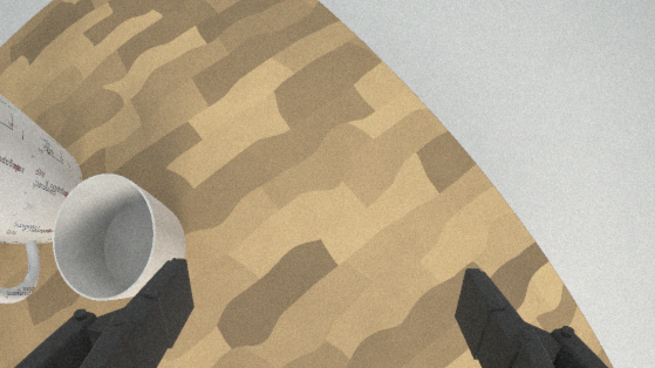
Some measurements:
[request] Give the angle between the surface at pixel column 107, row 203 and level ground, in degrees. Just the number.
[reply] 87
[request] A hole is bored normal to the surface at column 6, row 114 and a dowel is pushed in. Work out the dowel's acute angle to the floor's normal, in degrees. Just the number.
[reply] 88
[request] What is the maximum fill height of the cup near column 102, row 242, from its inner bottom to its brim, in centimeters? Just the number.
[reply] 6
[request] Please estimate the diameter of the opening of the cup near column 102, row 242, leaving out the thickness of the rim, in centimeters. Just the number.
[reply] 7
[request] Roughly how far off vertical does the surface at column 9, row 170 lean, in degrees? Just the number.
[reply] 3
